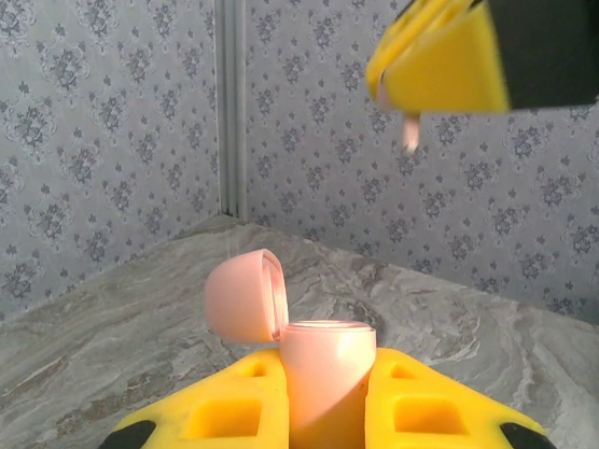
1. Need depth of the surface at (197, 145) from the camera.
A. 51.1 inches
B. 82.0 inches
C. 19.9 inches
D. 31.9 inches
D
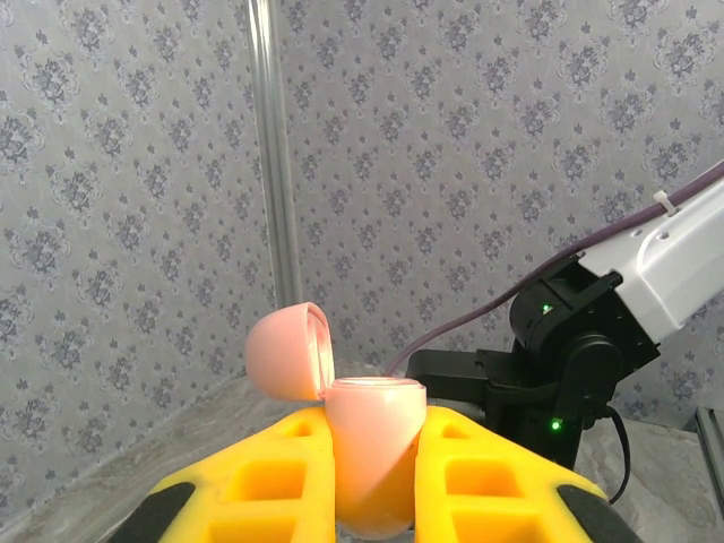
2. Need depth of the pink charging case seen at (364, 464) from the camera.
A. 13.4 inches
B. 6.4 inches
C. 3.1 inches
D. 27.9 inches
C
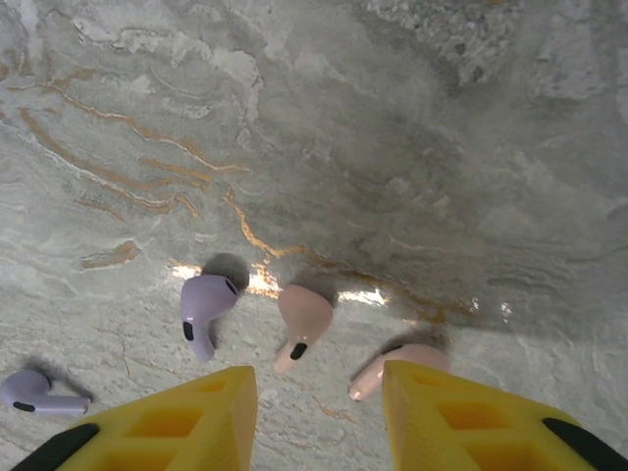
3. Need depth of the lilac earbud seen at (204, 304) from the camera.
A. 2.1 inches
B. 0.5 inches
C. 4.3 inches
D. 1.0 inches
C
